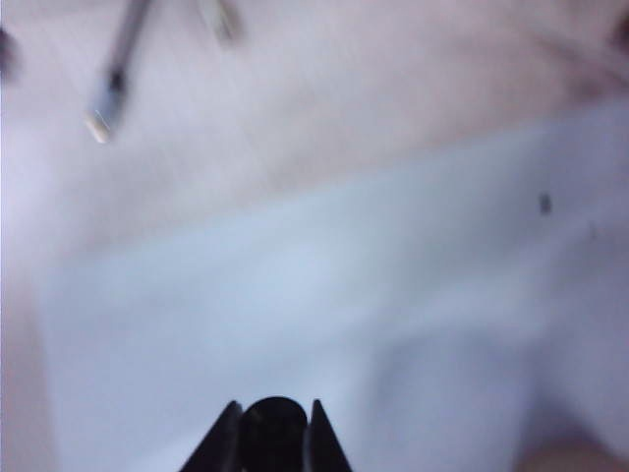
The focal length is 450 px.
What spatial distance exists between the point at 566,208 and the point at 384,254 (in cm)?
8.2

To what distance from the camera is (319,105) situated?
0.223m

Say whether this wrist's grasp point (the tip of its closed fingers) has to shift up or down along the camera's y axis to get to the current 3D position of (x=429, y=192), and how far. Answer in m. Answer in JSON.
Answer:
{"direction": "up", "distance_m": 0.057}

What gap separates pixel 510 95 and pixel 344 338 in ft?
0.454

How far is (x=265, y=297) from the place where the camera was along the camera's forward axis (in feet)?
0.668

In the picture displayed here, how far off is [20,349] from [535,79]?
10.80 inches

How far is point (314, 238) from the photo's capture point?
208 millimetres

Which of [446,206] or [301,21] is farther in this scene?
[301,21]

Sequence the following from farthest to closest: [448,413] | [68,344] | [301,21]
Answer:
[301,21] > [68,344] > [448,413]

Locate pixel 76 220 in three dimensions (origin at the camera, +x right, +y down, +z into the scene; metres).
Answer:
(-0.121, -0.007, 0.222)

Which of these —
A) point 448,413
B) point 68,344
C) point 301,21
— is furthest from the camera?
point 301,21

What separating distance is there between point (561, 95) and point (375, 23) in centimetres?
9.7

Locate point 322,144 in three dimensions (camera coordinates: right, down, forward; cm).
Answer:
(0.1, -4.4, 21.8)

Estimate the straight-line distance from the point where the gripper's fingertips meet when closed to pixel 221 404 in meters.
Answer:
0.111

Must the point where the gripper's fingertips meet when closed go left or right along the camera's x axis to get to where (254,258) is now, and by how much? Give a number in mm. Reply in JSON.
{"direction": "left", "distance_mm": 22}

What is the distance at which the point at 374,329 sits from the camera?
19.5cm

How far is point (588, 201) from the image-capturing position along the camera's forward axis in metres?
0.198

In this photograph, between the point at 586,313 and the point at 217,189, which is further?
the point at 217,189

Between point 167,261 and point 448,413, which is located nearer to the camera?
point 448,413

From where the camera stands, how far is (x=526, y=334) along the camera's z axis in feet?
0.619

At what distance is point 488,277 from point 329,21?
0.497ft

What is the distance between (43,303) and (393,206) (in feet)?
0.565

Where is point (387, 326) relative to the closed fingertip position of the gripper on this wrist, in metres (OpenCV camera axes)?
(0.038, 0.003, 0.099)

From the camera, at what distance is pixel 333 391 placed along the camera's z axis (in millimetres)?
192

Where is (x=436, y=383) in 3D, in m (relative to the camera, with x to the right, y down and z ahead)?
(0.049, 0.063, 0.188)

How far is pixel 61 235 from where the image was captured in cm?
22.1

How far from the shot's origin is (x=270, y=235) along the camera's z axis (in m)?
0.210
